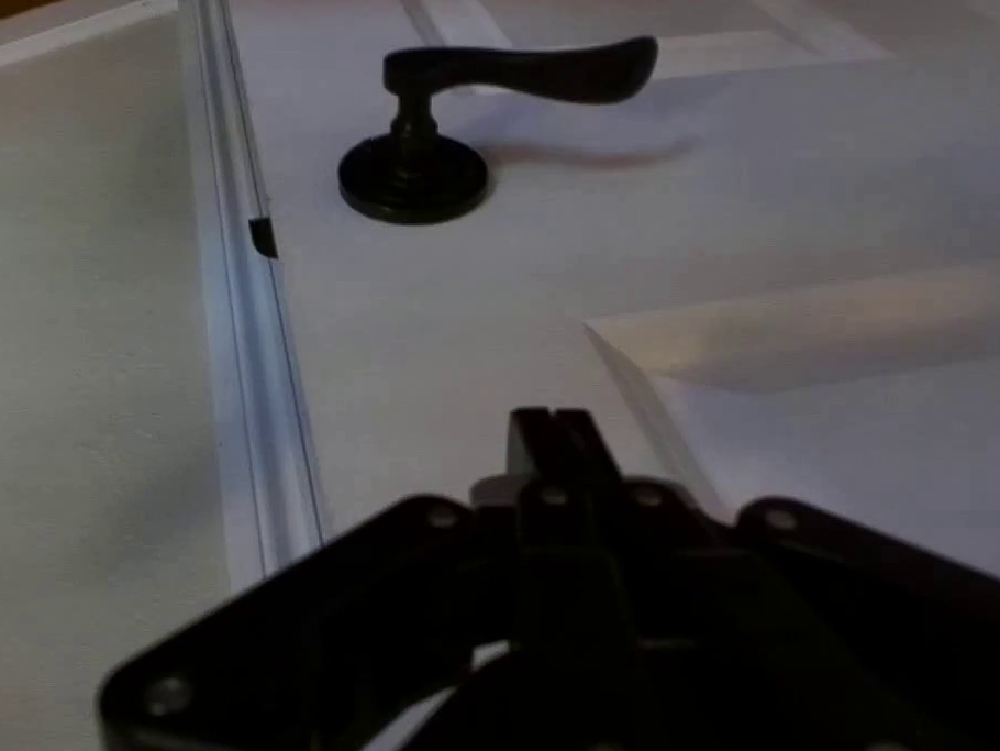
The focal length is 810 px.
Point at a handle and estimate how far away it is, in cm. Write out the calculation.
Position in the image: (595, 75)
Opposite edges: (385, 83), (654, 68)
Size in the image = sqrt((654 - 385)^2 + (83 - 68)^2) = 269 px
Actual size: about 10.9 cm
Depth = focal length * actual size / size in the image = 810 * 10.9 / 269 = 32.8 cm
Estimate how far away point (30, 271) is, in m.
0.71
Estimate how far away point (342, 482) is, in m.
0.24
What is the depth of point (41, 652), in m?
0.46
